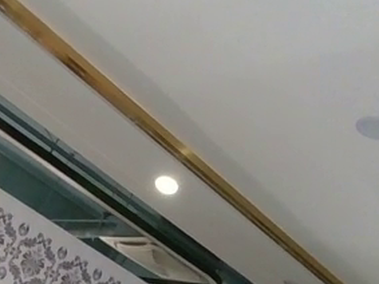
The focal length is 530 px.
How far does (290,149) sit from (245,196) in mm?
640

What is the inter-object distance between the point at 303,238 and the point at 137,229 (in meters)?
1.379

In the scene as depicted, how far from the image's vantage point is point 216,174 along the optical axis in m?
2.823

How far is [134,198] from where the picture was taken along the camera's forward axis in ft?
12.221

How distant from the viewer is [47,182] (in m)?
4.310

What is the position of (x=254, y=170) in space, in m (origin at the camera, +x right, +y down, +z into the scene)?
(0.316, 0.145, 2.642)

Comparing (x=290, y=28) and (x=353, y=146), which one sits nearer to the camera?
(x=290, y=28)

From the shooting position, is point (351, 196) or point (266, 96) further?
point (351, 196)

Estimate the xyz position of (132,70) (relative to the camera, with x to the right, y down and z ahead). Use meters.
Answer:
(-0.250, -0.304, 2.278)

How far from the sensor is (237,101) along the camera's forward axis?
2.195 meters

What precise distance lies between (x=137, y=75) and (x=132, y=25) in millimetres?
316

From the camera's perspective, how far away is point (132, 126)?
2693mm

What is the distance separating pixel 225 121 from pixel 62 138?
3.932 feet

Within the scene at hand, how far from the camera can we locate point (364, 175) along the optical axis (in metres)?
2.345

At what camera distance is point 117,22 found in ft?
6.626

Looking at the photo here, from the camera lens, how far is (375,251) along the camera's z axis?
294.7 cm

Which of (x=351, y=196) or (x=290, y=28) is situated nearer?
(x=290, y=28)
